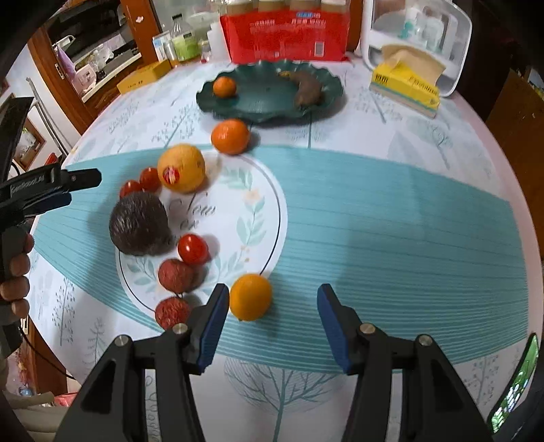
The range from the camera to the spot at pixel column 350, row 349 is 6.8 centimeters.
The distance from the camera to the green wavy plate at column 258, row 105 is 27.3 centimeters.
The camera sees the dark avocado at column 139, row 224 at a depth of 15.0 centimeters.
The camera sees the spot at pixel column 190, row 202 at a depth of 21.3 centimeters.
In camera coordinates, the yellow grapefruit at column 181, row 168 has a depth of 18.3 centimeters.
